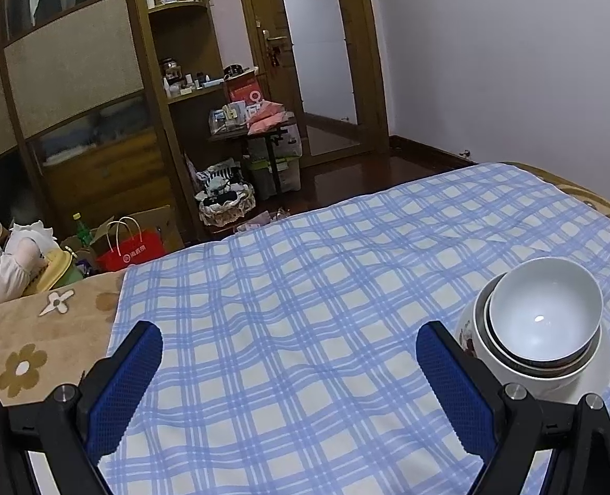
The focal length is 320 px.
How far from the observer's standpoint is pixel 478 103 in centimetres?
144.4

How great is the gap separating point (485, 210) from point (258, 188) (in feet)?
4.51

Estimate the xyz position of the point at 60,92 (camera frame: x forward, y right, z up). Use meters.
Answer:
(0.963, -1.052, 0.659)

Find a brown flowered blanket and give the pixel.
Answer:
(8, 363)

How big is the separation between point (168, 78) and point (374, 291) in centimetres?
138.3

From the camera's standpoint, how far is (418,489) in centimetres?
19.2

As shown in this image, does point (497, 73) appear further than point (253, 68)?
No

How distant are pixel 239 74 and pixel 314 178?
31.30 inches

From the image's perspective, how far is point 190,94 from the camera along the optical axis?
3.949 feet

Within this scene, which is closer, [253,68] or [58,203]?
[58,203]

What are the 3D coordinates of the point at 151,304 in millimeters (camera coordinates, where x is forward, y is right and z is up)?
(437, -228, -88)

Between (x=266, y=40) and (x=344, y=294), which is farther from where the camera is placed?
(x=266, y=40)

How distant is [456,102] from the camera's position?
1.60 meters

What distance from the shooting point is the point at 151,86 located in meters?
1.10

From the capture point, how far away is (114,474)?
213 millimetres

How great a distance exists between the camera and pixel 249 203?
1428 mm

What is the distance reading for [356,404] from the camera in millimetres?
274

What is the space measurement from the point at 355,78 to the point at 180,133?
129.3 cm
